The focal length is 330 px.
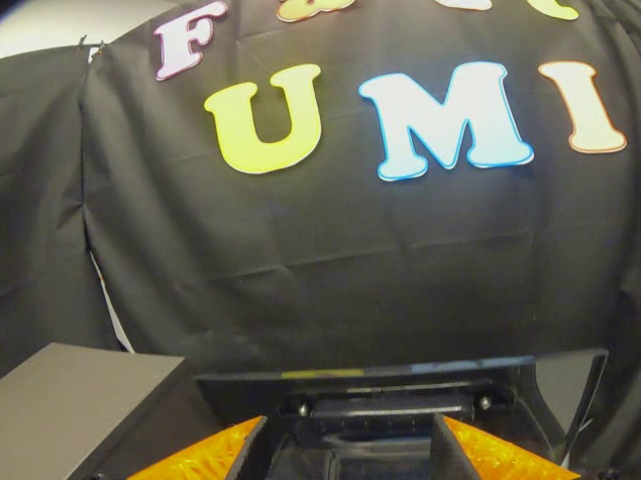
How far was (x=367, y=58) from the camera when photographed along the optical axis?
2.349 ft

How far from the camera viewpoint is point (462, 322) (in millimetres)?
748

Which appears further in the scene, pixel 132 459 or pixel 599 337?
pixel 599 337

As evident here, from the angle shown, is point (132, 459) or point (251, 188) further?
point (251, 188)

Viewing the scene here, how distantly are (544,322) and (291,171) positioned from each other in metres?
0.78

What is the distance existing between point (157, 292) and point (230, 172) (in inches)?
17.78

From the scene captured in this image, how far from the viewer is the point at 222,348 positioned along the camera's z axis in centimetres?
90.9

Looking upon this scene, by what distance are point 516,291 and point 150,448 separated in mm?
802

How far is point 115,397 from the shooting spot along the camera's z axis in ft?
0.85

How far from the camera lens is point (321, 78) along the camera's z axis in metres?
0.77

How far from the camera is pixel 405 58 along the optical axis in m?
0.68

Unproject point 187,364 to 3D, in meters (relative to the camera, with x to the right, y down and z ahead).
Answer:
(-0.155, 0.153, 0.327)

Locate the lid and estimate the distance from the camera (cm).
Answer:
(388, 376), 23.8 cm

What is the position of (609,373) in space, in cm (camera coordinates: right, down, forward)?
(86.1, 41.5, 62.4)

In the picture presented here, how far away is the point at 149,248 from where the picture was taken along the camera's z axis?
0.89 metres

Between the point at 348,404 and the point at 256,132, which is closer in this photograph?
the point at 348,404

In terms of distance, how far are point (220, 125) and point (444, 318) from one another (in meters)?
0.84

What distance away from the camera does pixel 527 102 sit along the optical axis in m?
0.60
